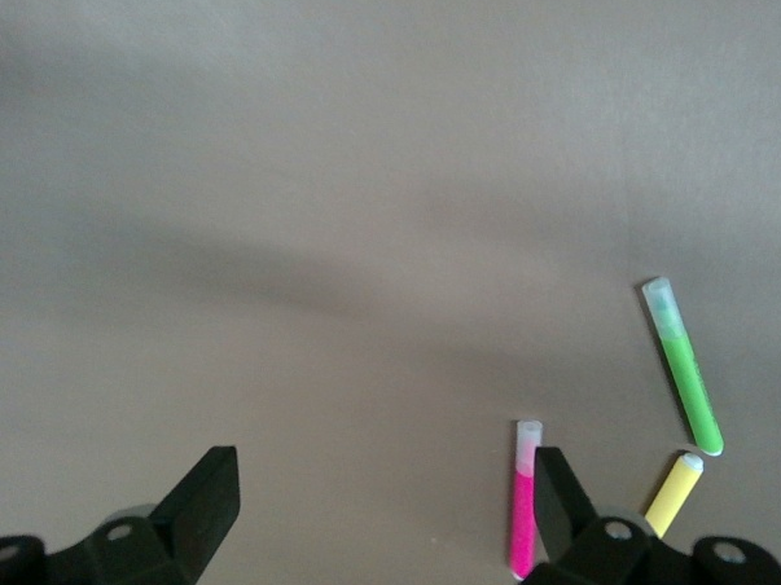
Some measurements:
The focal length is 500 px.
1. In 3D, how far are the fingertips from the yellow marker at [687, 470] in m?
about 0.262 m
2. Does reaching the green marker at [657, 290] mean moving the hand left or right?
right
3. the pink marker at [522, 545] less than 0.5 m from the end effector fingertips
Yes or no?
yes
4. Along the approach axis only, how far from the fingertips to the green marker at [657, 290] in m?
about 0.132 m
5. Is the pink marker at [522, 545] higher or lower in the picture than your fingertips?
lower
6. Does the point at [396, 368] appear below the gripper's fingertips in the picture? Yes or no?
no
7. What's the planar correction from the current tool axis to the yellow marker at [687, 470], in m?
right by 0.190 m, down by 0.074 m
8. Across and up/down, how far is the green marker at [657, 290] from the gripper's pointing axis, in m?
right by 0.149 m, up by 0.050 m
